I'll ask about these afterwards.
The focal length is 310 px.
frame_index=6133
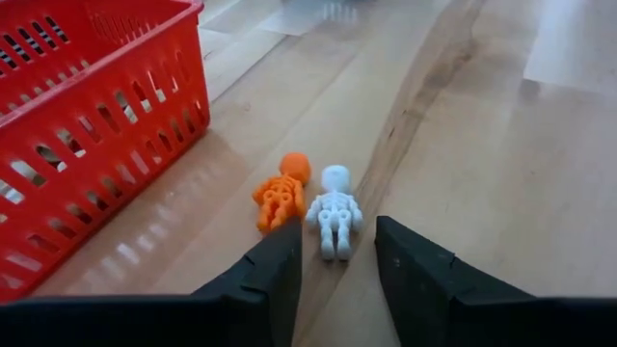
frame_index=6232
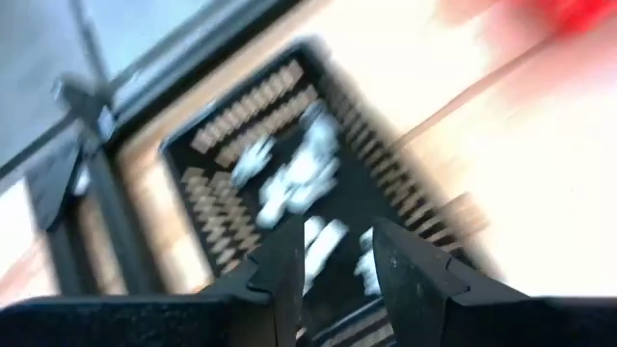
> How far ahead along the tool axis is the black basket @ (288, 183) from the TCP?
Roughly 3.5 in.
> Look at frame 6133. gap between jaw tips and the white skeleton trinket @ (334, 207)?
Roughly 0.3 in.
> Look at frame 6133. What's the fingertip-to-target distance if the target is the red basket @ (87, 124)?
Roughly 3.7 in.
